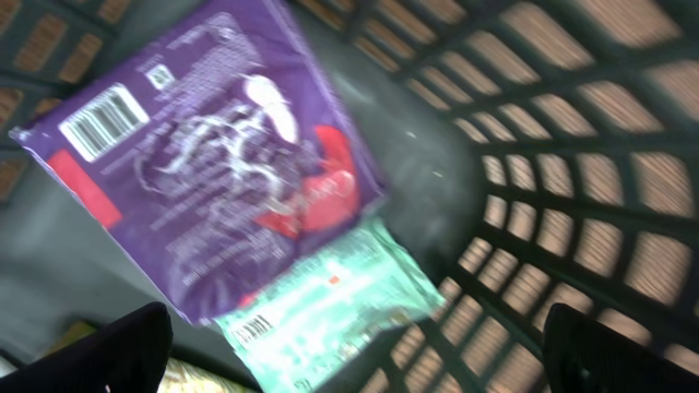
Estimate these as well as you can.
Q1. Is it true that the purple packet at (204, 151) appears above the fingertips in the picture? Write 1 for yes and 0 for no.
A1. 1.

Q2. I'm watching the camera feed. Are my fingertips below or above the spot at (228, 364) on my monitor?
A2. The fingertips appear above the spot at (228, 364) in the photo.

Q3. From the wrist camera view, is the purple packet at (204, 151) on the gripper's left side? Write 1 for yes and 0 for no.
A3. 1

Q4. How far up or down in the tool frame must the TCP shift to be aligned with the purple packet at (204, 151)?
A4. It's 0.9 in up.

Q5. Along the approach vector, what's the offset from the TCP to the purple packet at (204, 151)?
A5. Around 2.9 in to go.

